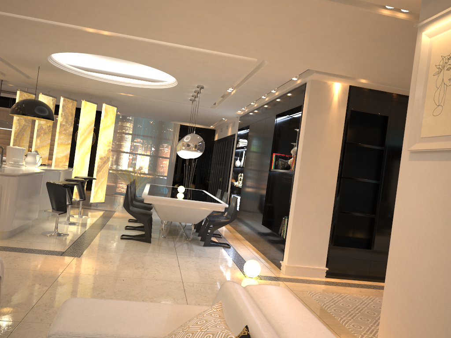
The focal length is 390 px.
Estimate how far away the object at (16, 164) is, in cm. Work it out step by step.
Opposite edges: (6, 163), (24, 165)
Physical size ~ 30.1 cm
Apparent size = sqrt((24 - 6)**2 + (165 - 163)**2) = 18 px
Depth = focal length * physical size / apparent size = 390 * 30.1 / 18 = 652.2 cm
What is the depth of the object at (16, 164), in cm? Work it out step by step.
Opposite edges: (6, 163), (24, 166)
Physical size ~ 30.1 cm
Apparent size = sqrt((24 - 6)**2 + (166 - 163)**2) = 18 px
Depth = focal length * physical size / apparent size = 390 * 30.1 / 18 = 652.2 cm
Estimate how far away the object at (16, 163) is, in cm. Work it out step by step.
Opposite edges: (7, 162), (24, 163)
Physical size ~ 26.8 cm
Apparent size = sqrt((24 - 7)**2 + (163 - 162)**2) = 17 px
Depth = focal length * physical size / apparent size = 390 * 26.8 / 17 = 614.8 cm
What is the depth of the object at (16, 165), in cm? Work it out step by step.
Opposite edges: (6, 164), (24, 166)
Physical size ~ 30.1 cm
Apparent size = sqrt((24 - 6)**2 + (166 - 164)**2) = 18 px
Depth = focal length * physical size / apparent size = 390 * 30.1 / 18 = 652.2 cm
